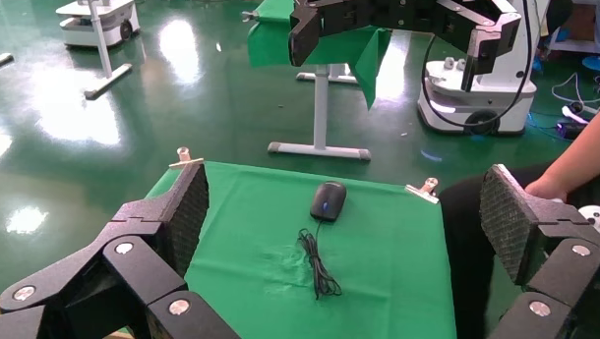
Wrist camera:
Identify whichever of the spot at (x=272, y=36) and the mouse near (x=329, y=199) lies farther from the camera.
The spot at (x=272, y=36), it's more distant.
